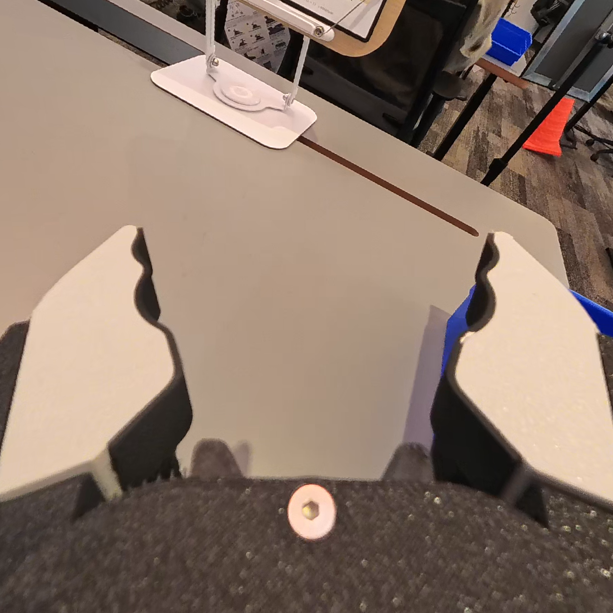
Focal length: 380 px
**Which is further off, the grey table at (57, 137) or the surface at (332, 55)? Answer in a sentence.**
Depth comparison of the grey table at (57, 137) and the surface at (332, 55): the farther is the surface at (332, 55).

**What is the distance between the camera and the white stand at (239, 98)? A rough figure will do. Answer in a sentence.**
The camera depth at the white stand at (239, 98) is 543 millimetres.

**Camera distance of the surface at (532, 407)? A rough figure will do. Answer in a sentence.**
The surface at (532, 407) has a depth from the camera of 69 millimetres.

